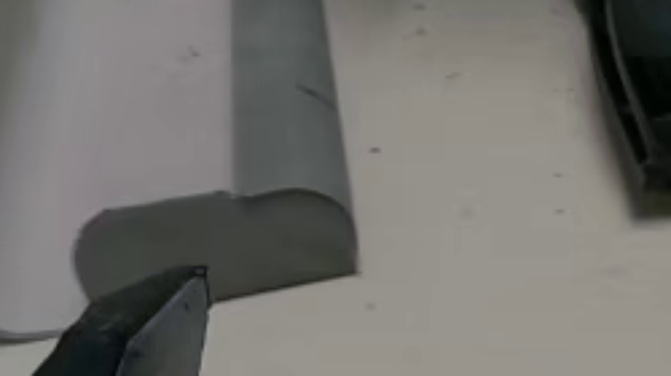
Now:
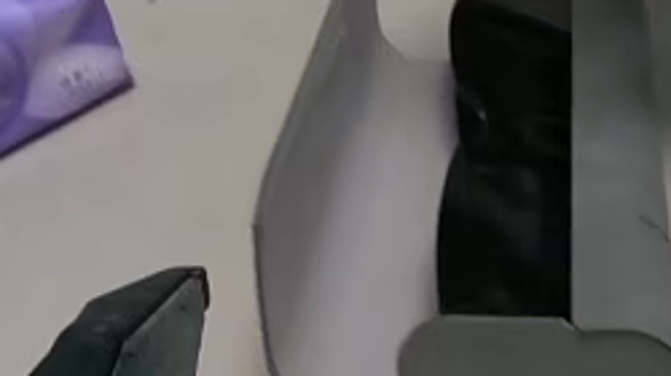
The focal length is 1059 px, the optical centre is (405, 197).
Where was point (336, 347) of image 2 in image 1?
[20, 263]
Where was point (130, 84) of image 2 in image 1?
out of view
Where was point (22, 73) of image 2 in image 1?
out of view
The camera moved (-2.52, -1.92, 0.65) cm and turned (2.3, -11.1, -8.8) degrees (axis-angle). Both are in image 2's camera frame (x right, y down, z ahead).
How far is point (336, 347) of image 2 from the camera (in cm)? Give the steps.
Same point in image 1: (20, 263)
Lens distortion: small
Corrected for the turn = (20, 263) rotated by (-2.3, 11.1, 8.8) degrees = (230, 260)
Shift in x = 230 - 336 = -106 px
Pixels from centre = 230 - 405 = -175 px
Depth = (focal length × move right - pixels from centre × move ahead) / shift = (1059 × (-2.52) - (-175) × 0.65) / (-106) = (-2668.68 - (-113.75)) / (-106) = -2554.93 / (-106) = 24.1 cm
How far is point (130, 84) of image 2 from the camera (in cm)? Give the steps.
Same point in image 1: out of view, so can't triangulate
Depth by eye ≈ 36.4 cm
